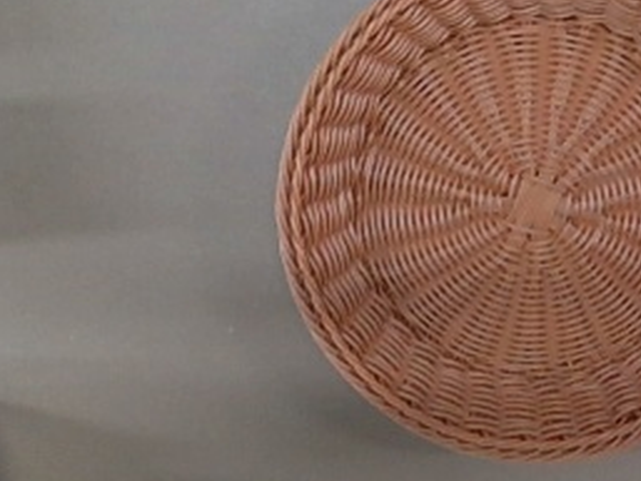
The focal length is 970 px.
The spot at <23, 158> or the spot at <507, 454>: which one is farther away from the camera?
spot at <23, 158>
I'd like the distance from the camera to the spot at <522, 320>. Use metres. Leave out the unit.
0.58
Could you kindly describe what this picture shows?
The picture shows a round, reddish-brown wicker basket seen from above on a plain grey surface, with its right side cut off by the edge of the frame.
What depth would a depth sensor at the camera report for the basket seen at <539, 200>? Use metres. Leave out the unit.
0.57
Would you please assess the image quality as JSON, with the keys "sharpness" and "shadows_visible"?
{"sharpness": "slightly soft", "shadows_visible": true}
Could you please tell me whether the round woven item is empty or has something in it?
The round woven item is empty.
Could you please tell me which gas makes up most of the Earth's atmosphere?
Nitrogen makes up most of the Earth's atmosphere.
